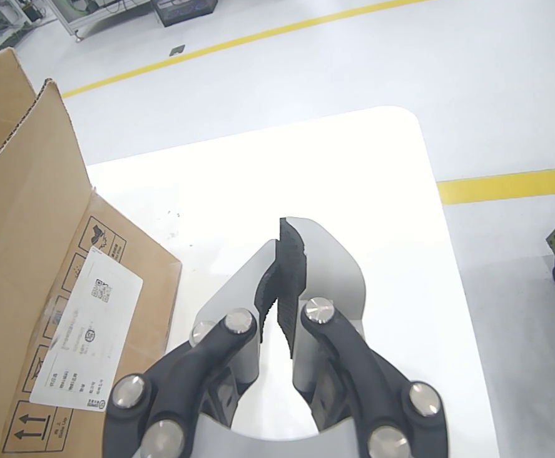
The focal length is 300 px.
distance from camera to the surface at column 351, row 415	0.063 m
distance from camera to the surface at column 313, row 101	1.486 m
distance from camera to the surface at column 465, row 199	0.986 m
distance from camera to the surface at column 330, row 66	1.606 m
